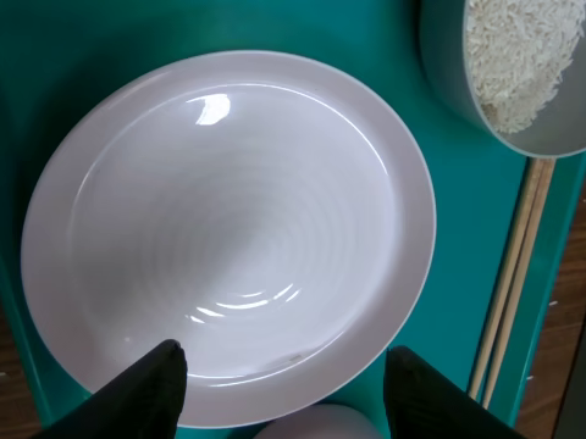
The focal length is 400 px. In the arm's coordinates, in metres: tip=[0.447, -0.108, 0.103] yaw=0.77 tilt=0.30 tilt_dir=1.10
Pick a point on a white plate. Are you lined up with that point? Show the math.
White plate: at (230, 231)
Going straight down, the gripper lands at: (223, 220)
Offset right in the image ≈ 0.002 m
Offset up in the image ≈ -0.006 m
Image right, in the arm's axes = (cos(yaw), sin(yaw)) = (cos(0.77), sin(0.77)) = (0.718, 0.696)
Image up, in the arm's axes = (-sin(yaw), cos(yaw)) = (-0.696, 0.718)
Move = offset right * image right + offset up * image up = 0.002 * (0.718, 0.696) + (-0.006) * (-0.696, 0.718) = (0.006, -0.003) m
Goal = tip + move = (0.447, -0.108) + (0.006, -0.003) = (0.453, -0.111) m
Distance to move = sqrt(0.006^2 + (-0.003)^2) = 0.007 m
Lined up (within 0.02 m)? 0.007 < 0.02, so yes
